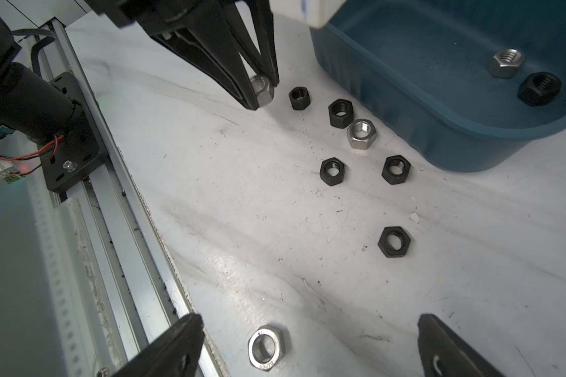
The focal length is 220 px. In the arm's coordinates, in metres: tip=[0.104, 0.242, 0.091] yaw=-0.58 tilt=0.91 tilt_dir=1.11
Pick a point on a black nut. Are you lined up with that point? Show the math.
Black nut: at (540, 87)
Going straight down, the gripper lands at: (327, 320)
Offset right in the picture ~ 0.192 m
Offset up in the picture ~ 0.172 m
Picture right, in the arm's axes = (cos(yaw), sin(yaw)) = (cos(-0.58), sin(-0.58)) = (0.836, -0.548)
Picture up, in the arm's axes = (-sin(yaw), cos(yaw)) = (0.548, 0.836)
Move = offset right * picture right + offset up * picture up = 0.192 * (0.836, -0.548) + 0.172 * (0.548, 0.836) = (0.255, 0.039) m
Goal = tip + move = (0.104, 0.242) + (0.255, 0.039) = (0.359, 0.281) m
Distance to move = sqrt(0.255**2 + 0.039**2) = 0.258 m
Lined up (within 0.02 m)? 0.258 >= 0.02, so no
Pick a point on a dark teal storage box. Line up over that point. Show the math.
Dark teal storage box: at (408, 53)
Going straight down, the gripper lands at: (327, 320)
Offset right in the picture ~ 0.096 m
Offset up in the picture ~ 0.247 m
Picture right, in the arm's axes = (cos(yaw), sin(yaw)) = (cos(-0.58), sin(-0.58)) = (0.836, -0.548)
Picture up, in the arm's axes = (-sin(yaw), cos(yaw)) = (0.548, 0.836)
Move = offset right * picture right + offset up * picture up = 0.096 * (0.836, -0.548) + 0.247 * (0.548, 0.836) = (0.216, 0.154) m
Goal = tip + move = (0.104, 0.242) + (0.216, 0.154) = (0.320, 0.396) m
Distance to move = sqrt(0.216**2 + 0.154**2) = 0.265 m
Already lined up (within 0.02 m)? 0.265 >= 0.02, so no
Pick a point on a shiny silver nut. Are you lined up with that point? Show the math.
Shiny silver nut: at (507, 60)
Going straight down, the gripper lands at: (327, 320)
Offset right in the picture ~ 0.177 m
Offset up in the picture ~ 0.208 m
Picture right, in the arm's axes = (cos(yaw), sin(yaw)) = (cos(-0.58), sin(-0.58)) = (0.836, -0.548)
Picture up, in the arm's axes = (-sin(yaw), cos(yaw)) = (0.548, 0.836)
Move = offset right * picture right + offset up * picture up = 0.177 * (0.836, -0.548) + 0.208 * (0.548, 0.836) = (0.262, 0.077) m
Goal = tip + move = (0.104, 0.242) + (0.262, 0.077) = (0.366, 0.319) m
Distance to move = sqrt(0.262**2 + 0.077**2) = 0.273 m
Lined up (within 0.02 m)? 0.273 >= 0.02, so no
